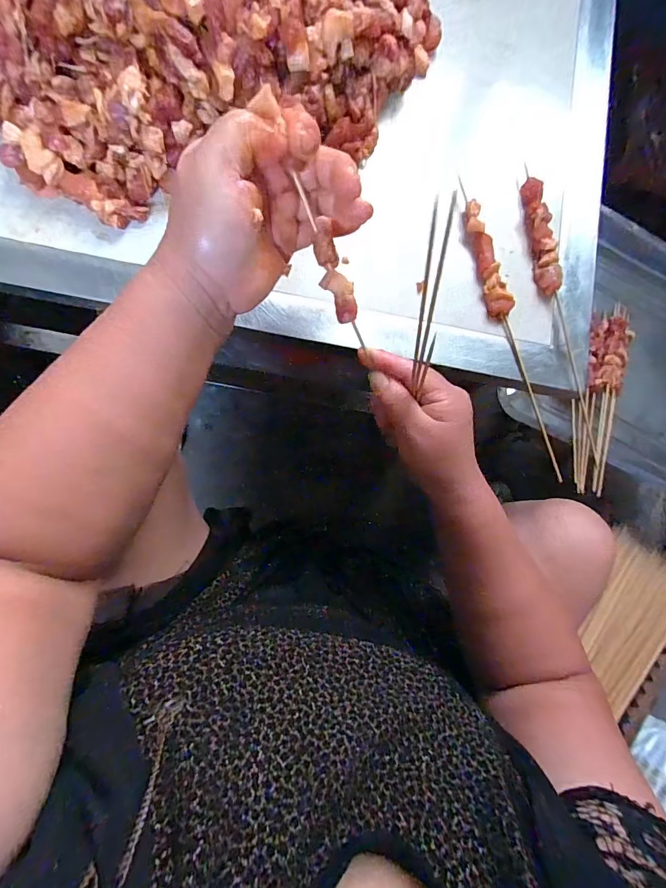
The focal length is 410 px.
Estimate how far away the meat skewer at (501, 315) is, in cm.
36.1
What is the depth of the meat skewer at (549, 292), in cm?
36.6
